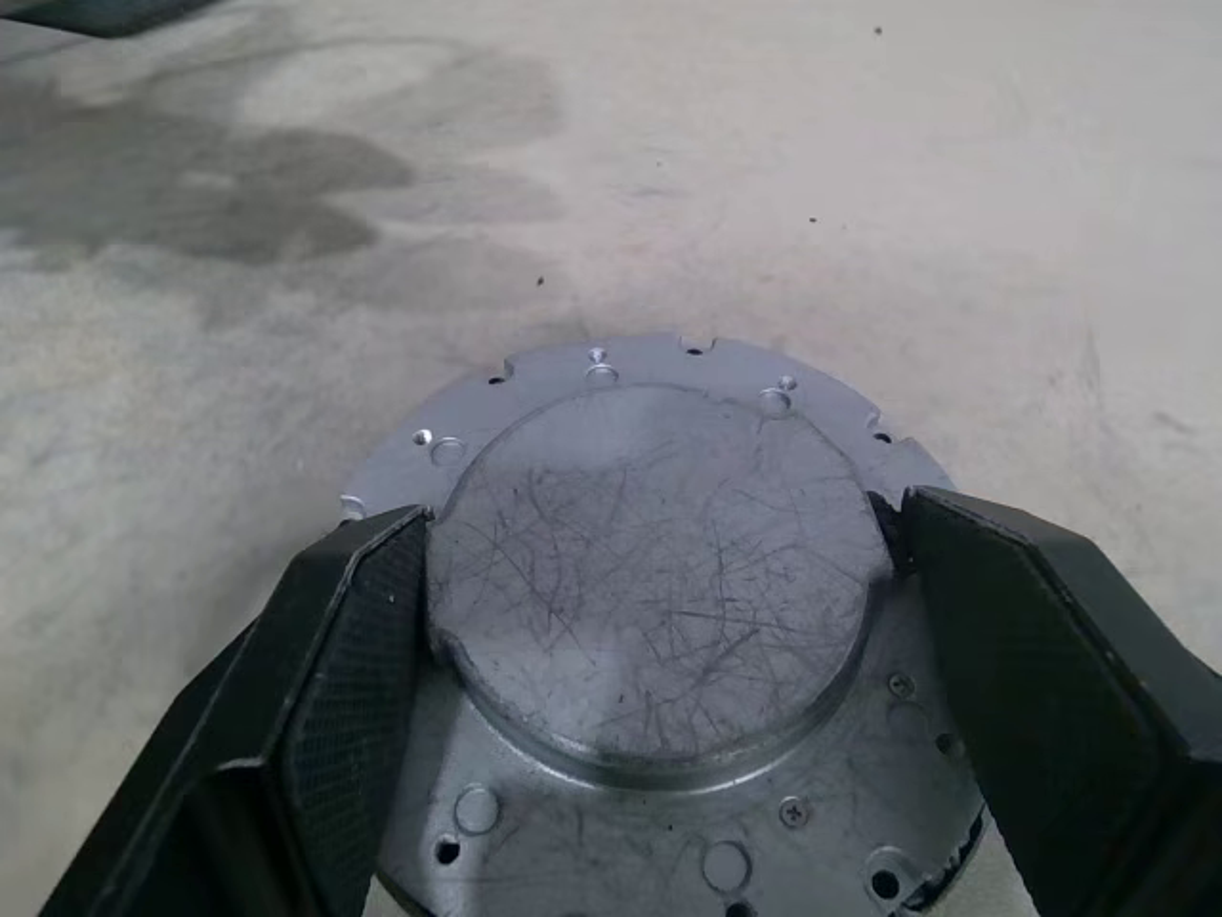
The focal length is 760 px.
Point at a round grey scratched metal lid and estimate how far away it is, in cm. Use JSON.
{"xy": [680, 711], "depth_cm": 8.1}
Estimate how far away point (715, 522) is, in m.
0.097
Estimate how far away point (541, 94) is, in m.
0.240
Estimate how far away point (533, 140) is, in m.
0.224
